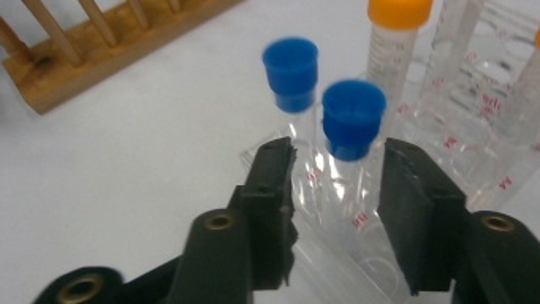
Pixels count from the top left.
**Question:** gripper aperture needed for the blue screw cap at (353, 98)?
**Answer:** approximately 14mm

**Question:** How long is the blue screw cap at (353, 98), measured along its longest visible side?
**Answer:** approximately 20mm

